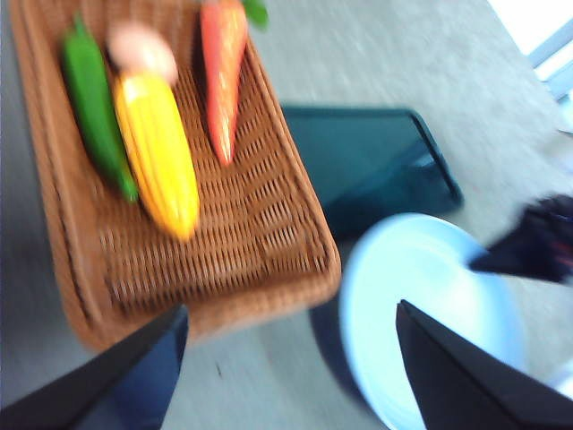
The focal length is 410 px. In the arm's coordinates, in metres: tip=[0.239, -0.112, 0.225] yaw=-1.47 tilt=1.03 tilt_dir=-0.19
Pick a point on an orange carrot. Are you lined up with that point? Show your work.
Orange carrot: pixel (222, 72)
Where the gripper would land if it went straight down: (159, 417)
Error right in the image ≈ -0.010 m, after correcting for the viewing angle (in raw pixels, the point is right of the landing spot)
Error up in the image ≈ 0.272 m
Image right, in the arm's axes = (cos(yaw), sin(yaw)) = (cos(-1.47), sin(-1.47)) = (0.101, -0.995)
Image up, in the arm's axes = (-sin(yaw), cos(yaw)) = (0.995, 0.101)
Move = error right × image right + error up × image up = -0.010 × (0.101, -0.995) + 0.272 × (0.995, 0.101) = (0.270, 0.037) m
Target = tip + move = (0.239, -0.112) + (0.270, 0.037) = (0.509, -0.075) m
Distance to move = √(0.270² + 0.037²) = 0.273 m
Lined up (within 0.02 m)? 0.273 ≥ 0.02, so no
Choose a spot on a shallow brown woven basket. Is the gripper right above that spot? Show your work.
Shallow brown woven basket: pixel (269, 260)
Where the gripper would land if it went straight down: (159, 417)
Error right in the image ≈ 0.066 m
Error up in the image ≈ 0.126 m
Image right, in the arm's axes = (cos(yaw), sin(yaw)) = (cos(-1.47), sin(-1.47)) = (0.101, -0.995)
Image up, in the arm's axes = (-sin(yaw), cos(yaw)) = (0.995, 0.101)
Move = error right × image right + error up × image up = 0.066 × (0.101, -0.995) + 0.126 × (0.995, 0.101) = (0.132, -0.053) m
Target = tip + move = (0.239, -0.112) + (0.132, -0.053) = (0.371, -0.165) m
Distance to move = √(0.132² + (-0.053)²) = 0.142 m
Lined up (within 0.02 m)? 0.142 ≥ 0.02, so no
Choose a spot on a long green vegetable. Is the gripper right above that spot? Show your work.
Long green vegetable: pixel (95, 103)
Where the gripper would land if it went straight down: (159, 417)
Error right in the image ≈ -0.098 m
Error up in the image ≈ 0.205 m
Image right, in the arm's axes = (cos(yaw), sin(yaw)) = (cos(-1.47), sin(-1.47)) = (0.101, -0.995)
Image up, in the arm's axes = (-sin(yaw), cos(yaw)) = (0.995, 0.101)
Move = error right × image right + error up × image up = -0.098 × (0.101, -0.995) + 0.205 × (0.995, 0.101) = (0.194, 0.118) m
Target = tip + move = (0.239, -0.112) + (0.194, 0.118) = (0.433, 0.006) m
Distance to move = √(0.194² + 0.118²) = 0.227 m
Lined up (within 0.02 m)? 0.227 ≥ 0.02, so no
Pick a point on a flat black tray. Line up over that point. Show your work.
Flat black tray: pixel (376, 160)
Where the gripper would land if it went straight down: (159, 417)
Error right in the image ≈ 0.208 m
Error up in the image ≈ 0.303 m
Image right, in the arm's axes = (cos(yaw), sin(yaw)) = (cos(-1.47), sin(-1.47)) = (0.101, -0.995)
Image up, in the arm's axes = (-sin(yaw), cos(yaw)) = (0.995, 0.101)
Move = error right × image right + error up × image up = 0.208 × (0.101, -0.995) + 0.303 × (0.995, 0.101) = (0.322, -0.176) m
Target = tip + move = (0.239, -0.112) + (0.322, -0.176) = (0.561, -0.288) m
Distance to move = √(0.322² + (-0.176)²) = 0.367 m
Lined up before the move (within 0.02 m)? 0.367 ≥ 0.02, so no
